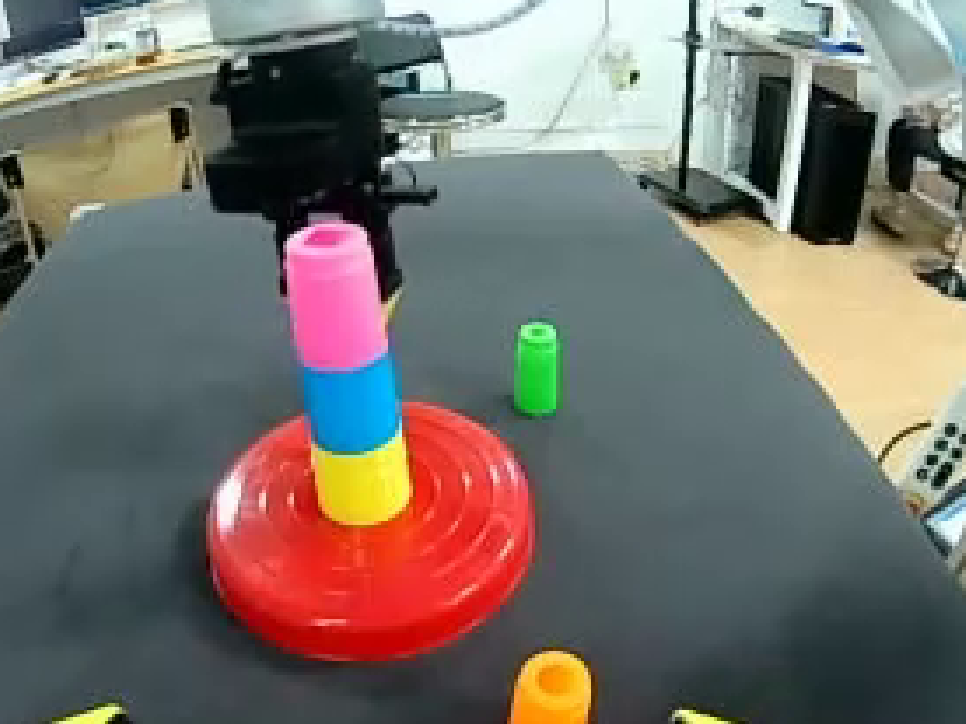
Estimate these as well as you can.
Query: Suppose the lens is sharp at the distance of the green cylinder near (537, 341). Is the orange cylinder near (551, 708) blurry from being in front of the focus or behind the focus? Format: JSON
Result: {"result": "in front of the focus"}
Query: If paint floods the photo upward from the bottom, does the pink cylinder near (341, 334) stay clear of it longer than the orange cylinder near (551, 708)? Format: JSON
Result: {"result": "yes"}
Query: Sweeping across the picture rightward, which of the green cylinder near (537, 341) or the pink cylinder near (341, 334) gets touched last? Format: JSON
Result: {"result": "the green cylinder"}
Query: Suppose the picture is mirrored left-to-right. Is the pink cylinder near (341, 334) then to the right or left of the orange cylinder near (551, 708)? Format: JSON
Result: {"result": "right"}
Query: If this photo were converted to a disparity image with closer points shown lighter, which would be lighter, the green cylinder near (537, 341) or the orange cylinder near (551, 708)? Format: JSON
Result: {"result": "the orange cylinder"}
